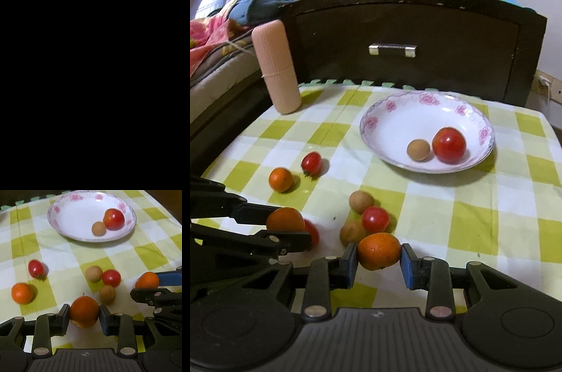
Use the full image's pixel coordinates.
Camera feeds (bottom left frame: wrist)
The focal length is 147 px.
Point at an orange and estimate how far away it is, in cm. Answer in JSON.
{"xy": [84, 311], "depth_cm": 13.8}
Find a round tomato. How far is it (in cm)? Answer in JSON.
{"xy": [111, 278], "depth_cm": 21.6}
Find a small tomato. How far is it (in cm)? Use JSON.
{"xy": [36, 268], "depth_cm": 21.7}
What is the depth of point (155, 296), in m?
0.132
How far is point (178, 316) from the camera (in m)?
0.087
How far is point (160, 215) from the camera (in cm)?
34.1
